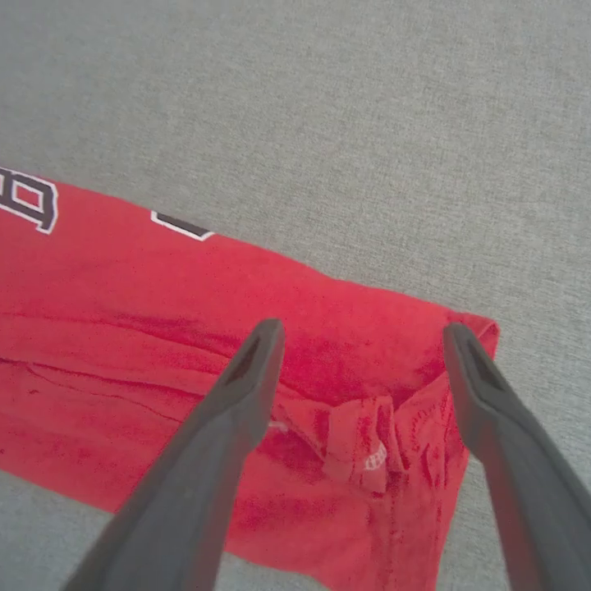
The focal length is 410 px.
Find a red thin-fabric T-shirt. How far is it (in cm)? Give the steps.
Pixel: (109, 327)
Endpoints: (75, 499), (169, 220)
Size in the image = √((169 − 75)² + (499 − 220)²) = 294 px
True size ≈ 13.8 cm
Distance = focal length × true size / size in the image = 410 × 13.8 / 294 = 19.2 cm
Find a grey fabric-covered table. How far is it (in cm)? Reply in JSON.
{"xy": [560, 164], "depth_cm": 22.1}
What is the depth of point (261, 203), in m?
0.22
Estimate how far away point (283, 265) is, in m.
0.20
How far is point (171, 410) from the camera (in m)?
0.18
